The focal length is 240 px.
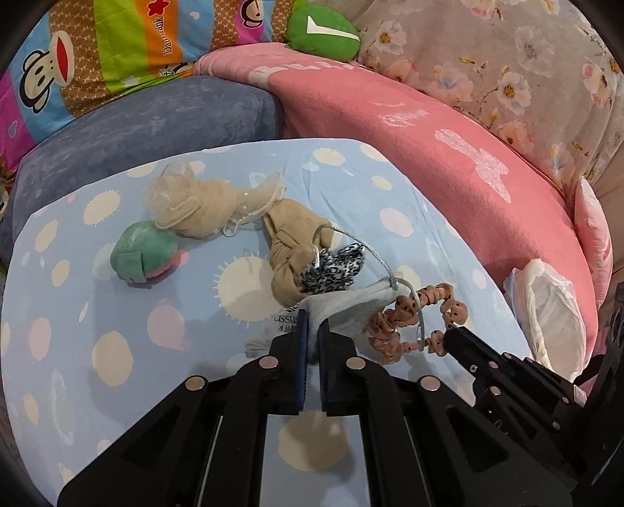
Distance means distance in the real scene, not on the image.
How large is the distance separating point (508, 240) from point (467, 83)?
2.535ft

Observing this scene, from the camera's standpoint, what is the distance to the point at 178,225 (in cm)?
18.0

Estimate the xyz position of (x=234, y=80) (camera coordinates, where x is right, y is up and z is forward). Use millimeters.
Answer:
(-239, 527, 566)

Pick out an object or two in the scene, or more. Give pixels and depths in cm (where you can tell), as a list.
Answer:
- grey drawstring pouch (351, 302): 11.7 cm
- green plush (323, 33)
- pink sofa cover (390, 129): 40.7 cm
- grey cushion (136, 132): 33.5 cm
- blue dotted tablecloth (116, 351): 13.6 cm
- leopard-print scrap (335, 268): 17.6 cm

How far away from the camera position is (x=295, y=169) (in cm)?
31.0

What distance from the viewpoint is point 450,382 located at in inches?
7.04

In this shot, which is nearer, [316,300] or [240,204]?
[316,300]

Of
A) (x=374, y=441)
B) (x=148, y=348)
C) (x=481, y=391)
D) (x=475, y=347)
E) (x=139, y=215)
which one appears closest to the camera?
(x=374, y=441)

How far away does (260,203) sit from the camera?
0.216m

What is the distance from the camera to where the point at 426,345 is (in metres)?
0.154

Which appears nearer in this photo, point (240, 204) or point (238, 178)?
point (240, 204)

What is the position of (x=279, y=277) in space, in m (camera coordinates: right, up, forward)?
(-0.026, -0.019, 0.186)

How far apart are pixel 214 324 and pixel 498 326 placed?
12.61 inches

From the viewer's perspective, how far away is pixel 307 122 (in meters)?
0.521

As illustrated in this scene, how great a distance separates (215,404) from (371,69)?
4.209 feet

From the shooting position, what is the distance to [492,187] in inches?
14.20

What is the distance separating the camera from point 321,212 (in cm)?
26.9

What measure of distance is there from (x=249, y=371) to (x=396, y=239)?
0.239m
